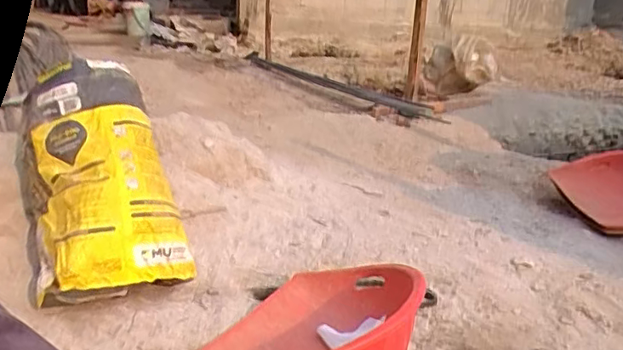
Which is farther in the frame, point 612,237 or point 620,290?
point 612,237

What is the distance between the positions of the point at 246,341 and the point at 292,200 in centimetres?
85.3

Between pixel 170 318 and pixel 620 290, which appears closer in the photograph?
pixel 170 318

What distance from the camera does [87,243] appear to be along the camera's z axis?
4.255ft

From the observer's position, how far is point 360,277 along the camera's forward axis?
1.331 m

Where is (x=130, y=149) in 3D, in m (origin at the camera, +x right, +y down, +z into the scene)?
(-0.470, -0.067, 1.470)

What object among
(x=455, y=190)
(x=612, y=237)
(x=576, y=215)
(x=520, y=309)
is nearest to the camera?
(x=520, y=309)

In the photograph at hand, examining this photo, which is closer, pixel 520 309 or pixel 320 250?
pixel 520 309

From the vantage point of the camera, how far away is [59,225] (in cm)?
134.9

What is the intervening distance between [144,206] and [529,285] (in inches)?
39.01

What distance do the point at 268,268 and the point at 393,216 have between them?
0.540 meters

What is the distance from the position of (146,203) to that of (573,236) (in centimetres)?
129.8

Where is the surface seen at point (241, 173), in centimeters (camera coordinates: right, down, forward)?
(-25.6, -0.5, 206.5)

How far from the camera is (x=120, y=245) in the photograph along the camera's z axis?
132.1 centimetres

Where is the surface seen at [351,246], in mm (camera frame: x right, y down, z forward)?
(117, 212, 1670)

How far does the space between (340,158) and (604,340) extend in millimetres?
1611

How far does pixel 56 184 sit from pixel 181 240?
1.150 ft

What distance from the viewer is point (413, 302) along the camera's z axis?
105.1 centimetres

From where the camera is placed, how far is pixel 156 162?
151.7 centimetres

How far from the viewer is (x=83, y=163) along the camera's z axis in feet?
4.725

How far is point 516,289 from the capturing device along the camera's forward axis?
141.3 cm

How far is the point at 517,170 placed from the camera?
2.545 metres

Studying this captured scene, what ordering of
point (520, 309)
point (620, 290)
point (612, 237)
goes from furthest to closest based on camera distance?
point (612, 237) → point (620, 290) → point (520, 309)
